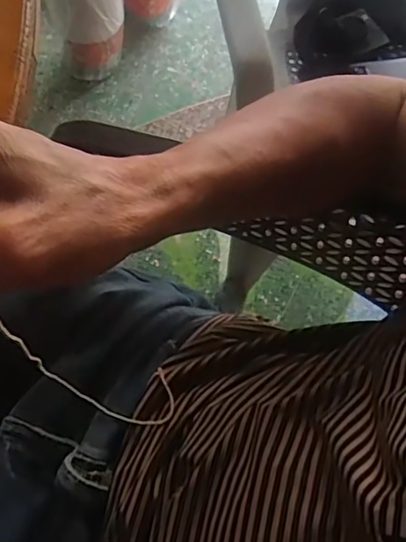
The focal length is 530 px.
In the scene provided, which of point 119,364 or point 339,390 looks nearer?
point 339,390

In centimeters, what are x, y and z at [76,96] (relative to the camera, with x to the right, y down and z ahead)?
(-31.4, -43.0, 122.6)

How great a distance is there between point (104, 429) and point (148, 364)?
0.06 m

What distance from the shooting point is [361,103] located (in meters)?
0.33

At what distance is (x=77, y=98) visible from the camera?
122.8cm

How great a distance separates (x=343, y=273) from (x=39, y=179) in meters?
0.36

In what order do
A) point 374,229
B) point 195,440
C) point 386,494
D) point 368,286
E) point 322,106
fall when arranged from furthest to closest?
1. point 368,286
2. point 374,229
3. point 195,440
4. point 322,106
5. point 386,494

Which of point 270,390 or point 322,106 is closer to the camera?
point 322,106

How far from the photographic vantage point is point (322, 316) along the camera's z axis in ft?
3.66

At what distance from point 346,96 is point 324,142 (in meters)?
0.04

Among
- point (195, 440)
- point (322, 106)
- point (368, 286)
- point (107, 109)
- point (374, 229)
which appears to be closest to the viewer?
point (322, 106)

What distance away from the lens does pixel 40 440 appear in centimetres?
44.1

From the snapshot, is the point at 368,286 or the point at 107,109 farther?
the point at 107,109

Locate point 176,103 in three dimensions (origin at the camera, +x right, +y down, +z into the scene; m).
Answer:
(-0.066, -0.408, 1.230)

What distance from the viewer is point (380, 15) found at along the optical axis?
82.9 centimetres

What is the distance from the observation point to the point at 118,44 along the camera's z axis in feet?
3.83

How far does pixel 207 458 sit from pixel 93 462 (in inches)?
3.94

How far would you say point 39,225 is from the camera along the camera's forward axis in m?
0.18

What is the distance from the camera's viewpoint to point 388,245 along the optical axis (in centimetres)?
43.2

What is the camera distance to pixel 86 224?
191 millimetres

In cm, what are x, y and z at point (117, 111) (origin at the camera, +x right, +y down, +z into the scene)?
(-20.8, -38.6, 121.7)

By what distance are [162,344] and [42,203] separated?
0.30 meters

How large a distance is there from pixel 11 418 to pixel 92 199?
0.30m
